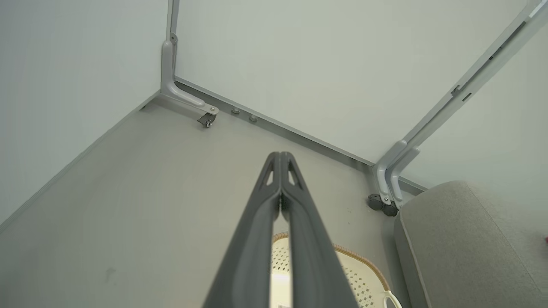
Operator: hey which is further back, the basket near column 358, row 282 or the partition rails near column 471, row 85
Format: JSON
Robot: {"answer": "partition rails"}
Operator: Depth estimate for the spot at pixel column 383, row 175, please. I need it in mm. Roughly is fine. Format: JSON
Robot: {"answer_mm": 890}
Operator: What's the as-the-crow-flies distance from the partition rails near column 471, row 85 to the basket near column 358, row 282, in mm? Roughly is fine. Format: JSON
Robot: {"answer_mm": 727}
